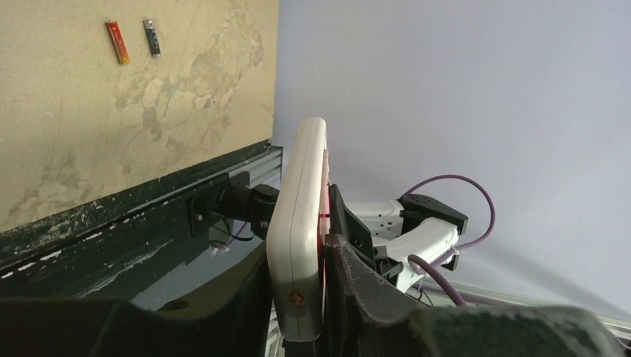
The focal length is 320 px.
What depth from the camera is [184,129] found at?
0.483m

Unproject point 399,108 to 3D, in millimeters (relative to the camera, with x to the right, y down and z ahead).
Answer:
(186, -173, 752)

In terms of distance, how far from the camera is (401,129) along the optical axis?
76.4 centimetres

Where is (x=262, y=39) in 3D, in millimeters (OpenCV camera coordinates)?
(-123, -300, 670)

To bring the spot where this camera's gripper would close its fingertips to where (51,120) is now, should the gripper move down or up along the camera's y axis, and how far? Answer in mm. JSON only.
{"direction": "up", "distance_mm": 81}

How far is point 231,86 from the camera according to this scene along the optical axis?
1.919 feet

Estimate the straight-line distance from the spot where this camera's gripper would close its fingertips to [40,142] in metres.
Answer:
0.293

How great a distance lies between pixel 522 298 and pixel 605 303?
6.71 inches

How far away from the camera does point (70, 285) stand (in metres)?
0.339

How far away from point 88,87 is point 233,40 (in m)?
0.298

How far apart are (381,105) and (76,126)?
605mm

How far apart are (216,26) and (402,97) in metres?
0.432

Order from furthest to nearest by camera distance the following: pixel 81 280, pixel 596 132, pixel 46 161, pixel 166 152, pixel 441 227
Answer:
1. pixel 596 132
2. pixel 441 227
3. pixel 166 152
4. pixel 81 280
5. pixel 46 161

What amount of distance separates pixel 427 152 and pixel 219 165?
18.71 inches

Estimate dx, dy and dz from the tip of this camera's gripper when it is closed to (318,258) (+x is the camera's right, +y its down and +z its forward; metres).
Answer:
(0.007, 0.001, -0.045)

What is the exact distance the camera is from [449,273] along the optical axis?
828 millimetres

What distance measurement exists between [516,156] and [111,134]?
2.499 ft

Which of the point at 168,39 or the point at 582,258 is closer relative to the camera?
the point at 168,39

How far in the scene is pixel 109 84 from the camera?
34.7 cm

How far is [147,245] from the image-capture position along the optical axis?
17.35 inches

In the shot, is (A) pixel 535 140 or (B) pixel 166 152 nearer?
(B) pixel 166 152

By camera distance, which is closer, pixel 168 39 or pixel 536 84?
pixel 168 39

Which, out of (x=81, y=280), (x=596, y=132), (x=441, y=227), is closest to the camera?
(x=81, y=280)

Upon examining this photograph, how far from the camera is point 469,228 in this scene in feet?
2.582

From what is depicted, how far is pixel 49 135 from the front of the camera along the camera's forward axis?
0.973 feet

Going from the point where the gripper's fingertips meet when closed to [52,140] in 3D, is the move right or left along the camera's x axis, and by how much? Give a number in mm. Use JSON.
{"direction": "left", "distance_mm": 247}

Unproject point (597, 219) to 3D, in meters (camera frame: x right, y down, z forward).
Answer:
(0.615, 0.083, 0.699)
